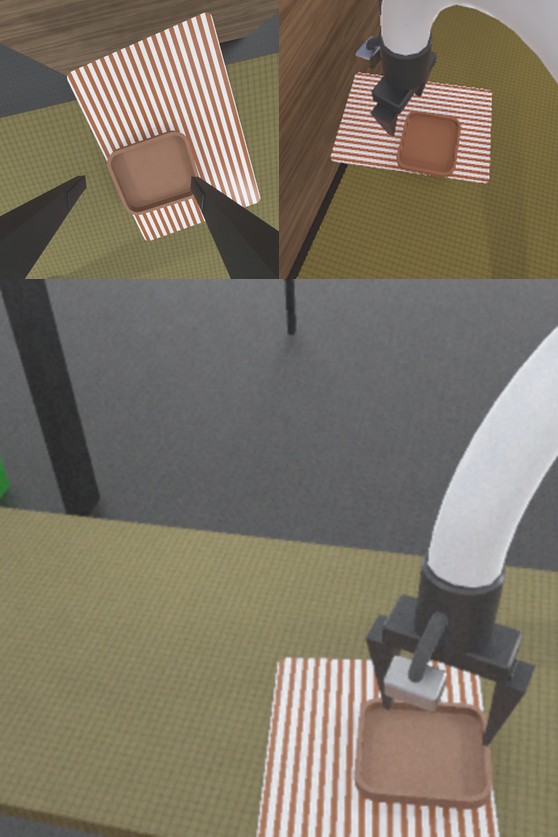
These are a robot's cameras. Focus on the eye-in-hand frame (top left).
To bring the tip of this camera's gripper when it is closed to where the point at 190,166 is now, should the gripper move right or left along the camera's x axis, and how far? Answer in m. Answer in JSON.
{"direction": "right", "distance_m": 0.103}

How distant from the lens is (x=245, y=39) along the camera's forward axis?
3.227 feet

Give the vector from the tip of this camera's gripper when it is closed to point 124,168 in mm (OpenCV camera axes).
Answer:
(-27, 17, 139)

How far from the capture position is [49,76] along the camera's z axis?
3.600 ft

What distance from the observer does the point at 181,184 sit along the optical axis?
0.27 meters

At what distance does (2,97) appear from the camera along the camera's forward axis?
1.14m

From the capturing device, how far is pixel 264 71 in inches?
9.01

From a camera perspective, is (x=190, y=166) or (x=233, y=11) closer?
(x=190, y=166)

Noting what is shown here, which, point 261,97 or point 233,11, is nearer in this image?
point 261,97

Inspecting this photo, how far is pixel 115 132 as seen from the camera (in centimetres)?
25.8

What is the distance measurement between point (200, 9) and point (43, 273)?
105.8 cm

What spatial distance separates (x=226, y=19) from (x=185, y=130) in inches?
34.43

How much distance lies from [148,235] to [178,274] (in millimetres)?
133

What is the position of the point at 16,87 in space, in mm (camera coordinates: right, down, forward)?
(-964, -409, 1123)

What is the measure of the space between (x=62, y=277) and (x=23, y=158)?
29.7 centimetres

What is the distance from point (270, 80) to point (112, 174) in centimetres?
33.6

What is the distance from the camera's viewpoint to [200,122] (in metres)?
0.25

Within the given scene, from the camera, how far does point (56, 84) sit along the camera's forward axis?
1.11 meters

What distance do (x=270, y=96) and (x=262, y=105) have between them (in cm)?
2.0

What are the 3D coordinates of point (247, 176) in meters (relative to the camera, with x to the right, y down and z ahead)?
(0.223, 0.077, 0.264)

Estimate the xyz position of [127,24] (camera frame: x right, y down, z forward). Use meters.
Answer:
(-0.051, -0.505, 0.597)

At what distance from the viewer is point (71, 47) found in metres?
0.69

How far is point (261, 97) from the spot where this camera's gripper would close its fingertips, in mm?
279
